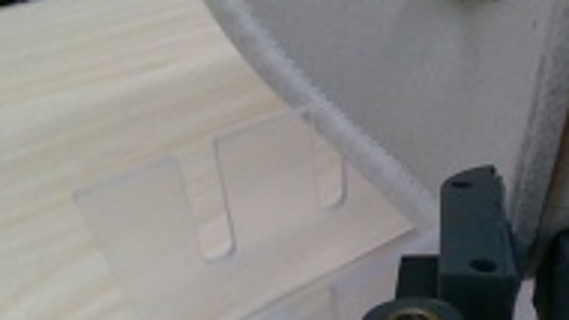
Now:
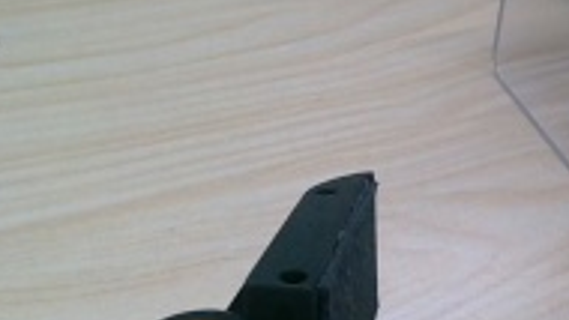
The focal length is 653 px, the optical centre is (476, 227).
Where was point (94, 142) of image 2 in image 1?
out of view
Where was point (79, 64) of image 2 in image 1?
out of view
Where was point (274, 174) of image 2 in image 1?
out of view
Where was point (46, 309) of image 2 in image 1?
out of view
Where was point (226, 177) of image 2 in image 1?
out of view
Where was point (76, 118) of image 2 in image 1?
out of view
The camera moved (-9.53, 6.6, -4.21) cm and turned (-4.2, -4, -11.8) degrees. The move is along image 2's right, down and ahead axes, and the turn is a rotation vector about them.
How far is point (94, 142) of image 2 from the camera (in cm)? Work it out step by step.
In image 1: out of view, so can't triangulate
Estimated depth ≈ 20.8 cm
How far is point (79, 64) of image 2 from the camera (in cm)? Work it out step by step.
In image 1: out of view, so can't triangulate
Estimated depth ≈ 23.2 cm
